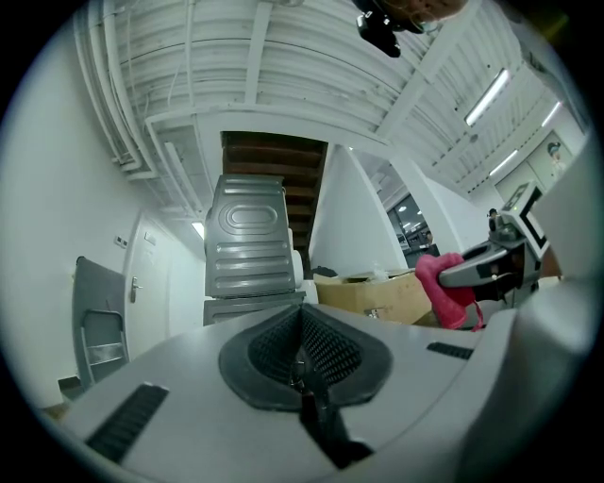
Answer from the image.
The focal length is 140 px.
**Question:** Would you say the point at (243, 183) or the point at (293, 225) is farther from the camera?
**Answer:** point at (293, 225)

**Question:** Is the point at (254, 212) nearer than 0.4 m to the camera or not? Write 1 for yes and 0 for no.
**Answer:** 0

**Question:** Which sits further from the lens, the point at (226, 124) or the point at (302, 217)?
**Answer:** point at (302, 217)

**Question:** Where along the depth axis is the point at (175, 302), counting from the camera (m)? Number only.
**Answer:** 2.0

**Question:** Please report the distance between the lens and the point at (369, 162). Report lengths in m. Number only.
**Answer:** 2.1

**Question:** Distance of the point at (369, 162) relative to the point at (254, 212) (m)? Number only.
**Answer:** 2.3

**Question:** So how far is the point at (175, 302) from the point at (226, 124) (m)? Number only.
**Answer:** 3.0

